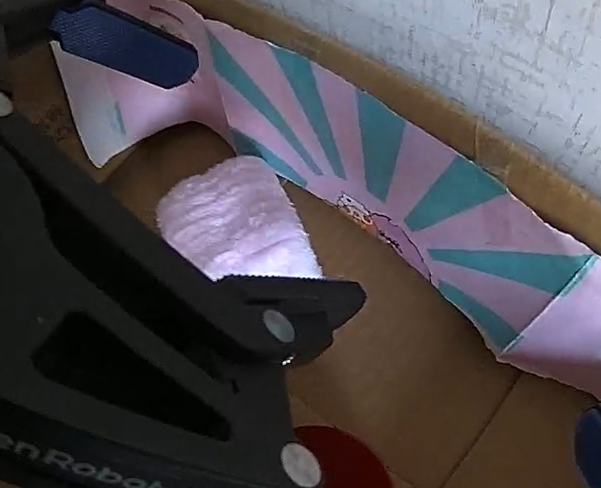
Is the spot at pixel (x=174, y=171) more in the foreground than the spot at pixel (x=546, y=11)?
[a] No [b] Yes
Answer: [a] No
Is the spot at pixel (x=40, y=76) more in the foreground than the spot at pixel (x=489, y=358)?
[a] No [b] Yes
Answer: [a] No
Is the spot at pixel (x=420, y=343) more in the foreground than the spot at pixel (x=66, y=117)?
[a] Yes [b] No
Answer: [a] Yes
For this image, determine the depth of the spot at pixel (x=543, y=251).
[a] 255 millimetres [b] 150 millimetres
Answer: [b] 150 millimetres
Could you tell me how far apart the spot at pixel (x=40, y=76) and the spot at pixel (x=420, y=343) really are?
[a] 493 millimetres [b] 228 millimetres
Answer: [b] 228 millimetres
